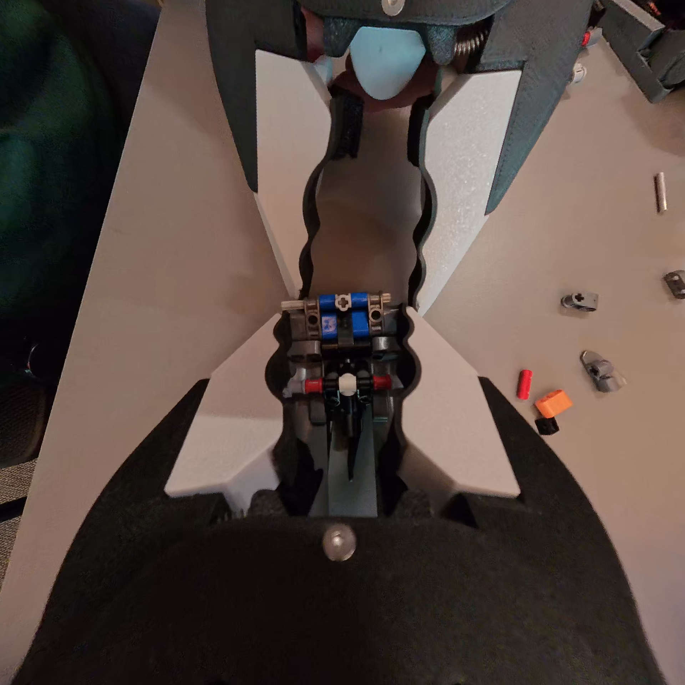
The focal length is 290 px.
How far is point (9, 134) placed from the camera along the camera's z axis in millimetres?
154

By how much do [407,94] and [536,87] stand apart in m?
0.06

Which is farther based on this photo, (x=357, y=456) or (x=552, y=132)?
(x=552, y=132)

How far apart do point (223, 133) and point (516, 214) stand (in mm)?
193

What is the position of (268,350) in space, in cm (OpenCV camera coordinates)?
(-2.6, 0.3, 10.3)

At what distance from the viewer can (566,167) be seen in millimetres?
172

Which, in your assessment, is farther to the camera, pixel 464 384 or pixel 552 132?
pixel 552 132

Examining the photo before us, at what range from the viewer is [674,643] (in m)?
0.13

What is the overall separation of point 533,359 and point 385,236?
108 millimetres

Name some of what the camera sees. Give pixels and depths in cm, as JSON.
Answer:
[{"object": "half-built lego model", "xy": [343, 370], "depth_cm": 14.7}, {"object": "light grey axle", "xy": [296, 304], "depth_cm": 14.5}]

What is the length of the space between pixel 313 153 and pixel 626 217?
185mm

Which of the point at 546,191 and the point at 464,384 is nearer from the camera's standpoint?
the point at 464,384

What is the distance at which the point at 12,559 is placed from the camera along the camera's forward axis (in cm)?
15.2

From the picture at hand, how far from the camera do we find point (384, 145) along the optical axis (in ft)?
0.60

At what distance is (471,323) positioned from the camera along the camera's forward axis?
0.16m

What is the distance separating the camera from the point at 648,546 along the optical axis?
13.7 cm

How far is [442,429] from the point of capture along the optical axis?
75 millimetres

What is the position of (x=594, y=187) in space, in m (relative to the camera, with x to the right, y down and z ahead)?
(0.148, -0.091, 0.169)
